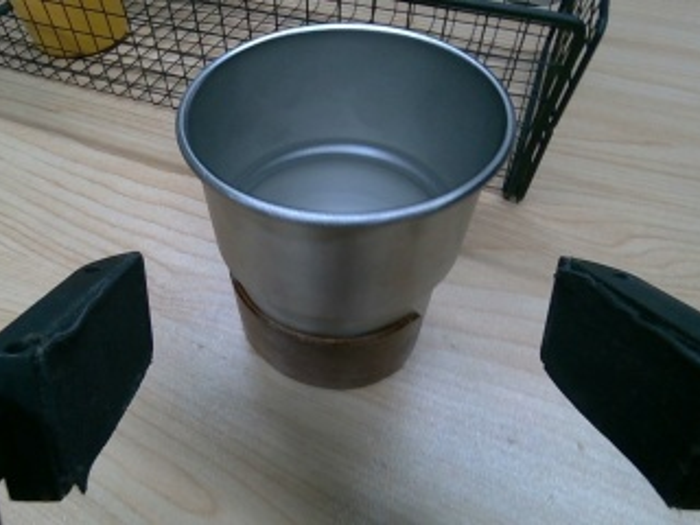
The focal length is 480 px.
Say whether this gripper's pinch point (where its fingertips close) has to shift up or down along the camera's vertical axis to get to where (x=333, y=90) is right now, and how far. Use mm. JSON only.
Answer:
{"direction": "up", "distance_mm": 59}

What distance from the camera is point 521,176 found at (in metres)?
0.203

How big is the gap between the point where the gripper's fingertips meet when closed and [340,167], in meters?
0.059

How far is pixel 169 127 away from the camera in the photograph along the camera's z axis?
0.239 m

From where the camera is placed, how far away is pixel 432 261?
0.113 metres

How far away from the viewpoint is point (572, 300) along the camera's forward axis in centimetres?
8.5

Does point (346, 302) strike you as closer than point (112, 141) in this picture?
Yes

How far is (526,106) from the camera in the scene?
0.260 meters

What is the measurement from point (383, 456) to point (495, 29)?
27.6 centimetres

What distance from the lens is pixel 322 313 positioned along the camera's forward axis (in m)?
0.123

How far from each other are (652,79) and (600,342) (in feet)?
0.868

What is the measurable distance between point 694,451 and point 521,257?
136 mm

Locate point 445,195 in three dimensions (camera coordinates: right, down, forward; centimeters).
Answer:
(1.8, -1.3, 9.4)

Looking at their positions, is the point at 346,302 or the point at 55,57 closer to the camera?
the point at 346,302

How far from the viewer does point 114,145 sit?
0.230 metres

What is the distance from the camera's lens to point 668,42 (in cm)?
30.6

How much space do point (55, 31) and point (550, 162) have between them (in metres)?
0.281

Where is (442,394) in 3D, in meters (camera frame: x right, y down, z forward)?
(0.030, 0.043, 0.158)

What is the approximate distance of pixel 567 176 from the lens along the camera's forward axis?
0.226 m

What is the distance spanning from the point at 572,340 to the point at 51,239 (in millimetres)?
197

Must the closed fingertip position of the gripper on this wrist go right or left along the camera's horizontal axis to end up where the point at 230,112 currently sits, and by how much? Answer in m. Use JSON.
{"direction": "left", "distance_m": 0.032}

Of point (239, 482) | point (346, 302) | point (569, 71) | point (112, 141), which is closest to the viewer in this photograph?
point (346, 302)

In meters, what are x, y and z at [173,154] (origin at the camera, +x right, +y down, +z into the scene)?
(-0.087, -0.053, 0.227)

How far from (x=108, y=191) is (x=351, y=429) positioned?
153 mm

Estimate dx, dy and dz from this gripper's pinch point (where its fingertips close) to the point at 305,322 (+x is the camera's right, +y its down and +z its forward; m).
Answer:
(-0.011, 0.010, 0.017)

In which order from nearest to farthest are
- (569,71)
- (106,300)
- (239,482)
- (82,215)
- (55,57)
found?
(106,300)
(239,482)
(569,71)
(82,215)
(55,57)

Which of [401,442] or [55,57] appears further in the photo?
[55,57]
